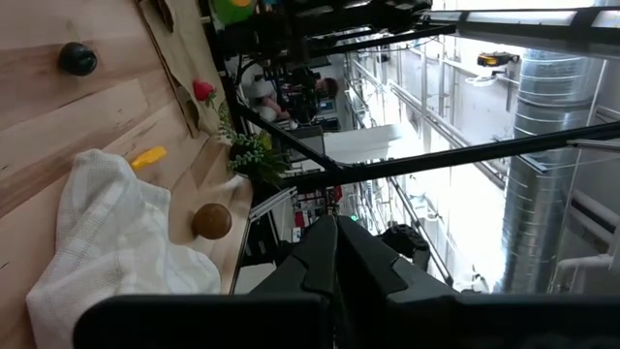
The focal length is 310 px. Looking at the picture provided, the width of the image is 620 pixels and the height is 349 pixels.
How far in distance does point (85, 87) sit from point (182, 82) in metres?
0.207

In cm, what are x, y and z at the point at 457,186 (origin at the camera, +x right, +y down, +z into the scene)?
(175.5, 11.1, 376.9)

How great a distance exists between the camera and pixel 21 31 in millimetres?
221

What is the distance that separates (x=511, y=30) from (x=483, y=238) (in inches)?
86.91

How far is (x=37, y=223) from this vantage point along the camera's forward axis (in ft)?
0.688

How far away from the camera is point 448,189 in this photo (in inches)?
155.03

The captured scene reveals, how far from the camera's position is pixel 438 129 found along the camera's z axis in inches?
150.71

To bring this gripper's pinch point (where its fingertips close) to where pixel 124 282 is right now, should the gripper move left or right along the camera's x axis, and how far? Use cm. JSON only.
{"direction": "left", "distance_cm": 12.1}

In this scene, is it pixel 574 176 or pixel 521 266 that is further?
pixel 521 266

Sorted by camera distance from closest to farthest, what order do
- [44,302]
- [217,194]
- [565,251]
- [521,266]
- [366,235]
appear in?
[366,235]
[44,302]
[217,194]
[565,251]
[521,266]

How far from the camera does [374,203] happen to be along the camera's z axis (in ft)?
14.735

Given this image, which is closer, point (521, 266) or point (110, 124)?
point (110, 124)

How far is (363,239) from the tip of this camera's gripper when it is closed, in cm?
2.6

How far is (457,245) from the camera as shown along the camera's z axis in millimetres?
3871

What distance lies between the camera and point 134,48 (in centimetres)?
36.1

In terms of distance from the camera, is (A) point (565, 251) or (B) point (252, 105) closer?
(B) point (252, 105)

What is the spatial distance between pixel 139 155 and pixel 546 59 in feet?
7.409

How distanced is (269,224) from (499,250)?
2731 millimetres

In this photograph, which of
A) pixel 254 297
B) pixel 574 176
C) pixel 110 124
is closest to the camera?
pixel 254 297

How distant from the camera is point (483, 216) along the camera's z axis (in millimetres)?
3318

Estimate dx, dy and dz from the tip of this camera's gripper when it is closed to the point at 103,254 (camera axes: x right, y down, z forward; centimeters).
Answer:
(-16.2, 3.7, 11.6)

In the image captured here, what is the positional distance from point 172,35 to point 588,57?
201.1 cm

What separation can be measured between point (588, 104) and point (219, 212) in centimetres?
230.0

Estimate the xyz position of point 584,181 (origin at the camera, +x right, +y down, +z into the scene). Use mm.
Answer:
(1811, 29, 2062)

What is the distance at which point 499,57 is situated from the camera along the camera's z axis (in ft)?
9.006

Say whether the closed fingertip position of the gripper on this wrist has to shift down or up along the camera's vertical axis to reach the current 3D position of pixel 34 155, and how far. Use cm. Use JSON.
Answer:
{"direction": "up", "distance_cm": 3.4}

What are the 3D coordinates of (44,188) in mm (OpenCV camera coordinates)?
(-189, 8, 218)
